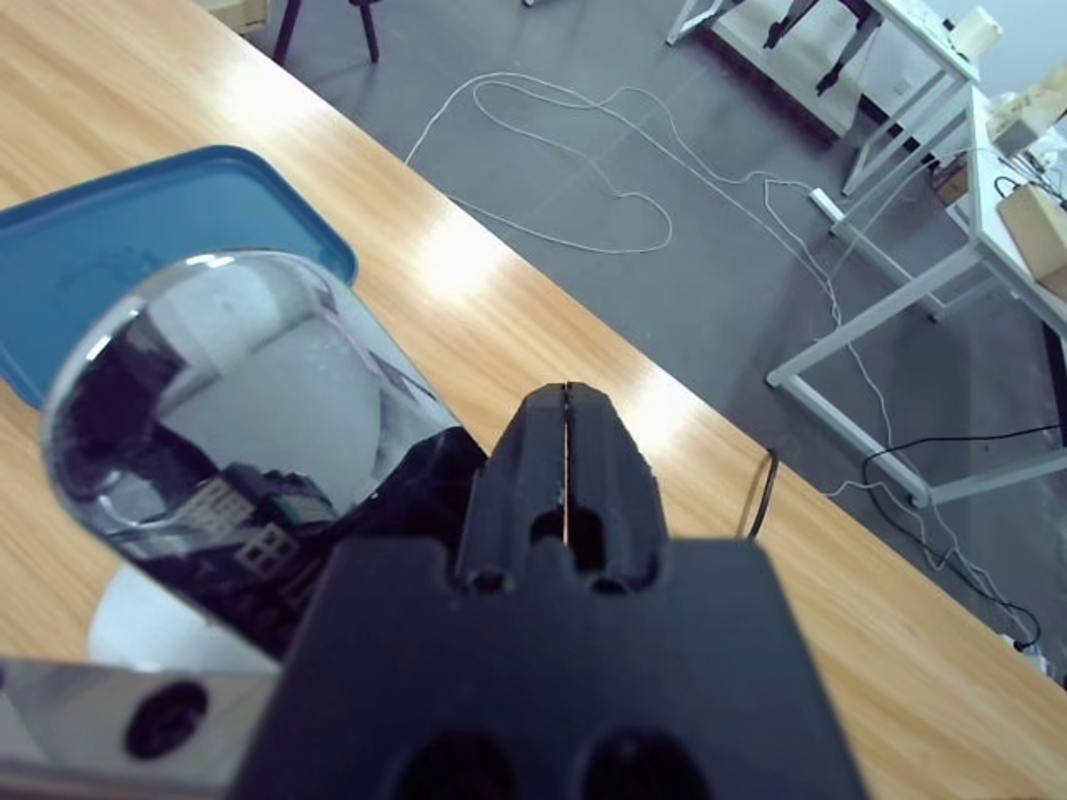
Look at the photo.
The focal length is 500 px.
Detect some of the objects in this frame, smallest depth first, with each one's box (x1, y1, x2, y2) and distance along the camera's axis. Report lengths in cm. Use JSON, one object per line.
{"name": "blue tray", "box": [0, 145, 357, 407], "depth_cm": 33.3}
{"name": "white metal desk", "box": [767, 90, 1067, 507], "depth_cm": 114.0}
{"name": "white plastic object", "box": [949, 7, 1004, 63], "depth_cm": 208.0}
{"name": "white metal desk", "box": [667, 0, 980, 195], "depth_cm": 211.8}
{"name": "cardboard box", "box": [932, 157, 969, 207], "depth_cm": 318.0}

